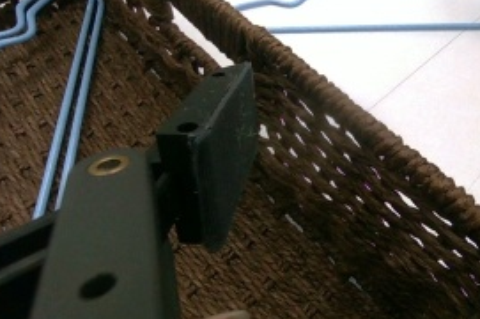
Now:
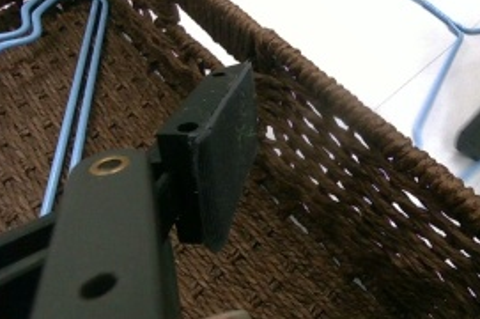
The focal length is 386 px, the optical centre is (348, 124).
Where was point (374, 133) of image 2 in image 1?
[364, 132]
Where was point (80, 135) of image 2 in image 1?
[75, 134]
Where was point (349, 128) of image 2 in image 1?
[340, 126]
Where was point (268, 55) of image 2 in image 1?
[259, 53]
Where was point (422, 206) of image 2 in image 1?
[414, 206]
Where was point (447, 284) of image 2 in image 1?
[440, 284]
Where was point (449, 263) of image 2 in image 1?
[441, 263]
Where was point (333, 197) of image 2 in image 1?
[326, 196]
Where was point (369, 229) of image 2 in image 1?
[362, 228]
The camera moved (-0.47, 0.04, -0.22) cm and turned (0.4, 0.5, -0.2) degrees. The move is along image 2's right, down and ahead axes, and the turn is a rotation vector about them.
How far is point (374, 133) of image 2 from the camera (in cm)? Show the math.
Same point in image 1: (364, 132)
Lens distortion: small
Without the rotation = (364, 132) rotated by (-0.4, -0.5, 0.2) degrees = (361, 135)
Disparity in x = 361 - 374 = -13 px
Pixels from centre = 361 - 348 = 13 px
Depth = (focal length * move right - pixels from centre * move ahead) / disparity = (386 * (-0.47) - 13 * (-0.22)) / (-13) = (-181.42 - (-2.86)) / (-13) = -178.56 / (-13) = 13.7 cm
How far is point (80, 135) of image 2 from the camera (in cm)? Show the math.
Same point in image 1: (75, 134)
Lens distortion: small
Without the rotation = (75, 134) rotated by (-0.4, -0.5, 0.2) degrees = (70, 136)
Disparity in x = 70 - 80 = -10 px
Pixels from centre = 70 - 348 = -278 px
Depth = (focal length * move right - pixels from centre * move ahead) / disparity = (386 * (-0.47) - (-278) * (-0.22)) / (-10) = (-181.42 - 61.16) / (-10) = -242.58 / (-10) = 24.3 cm
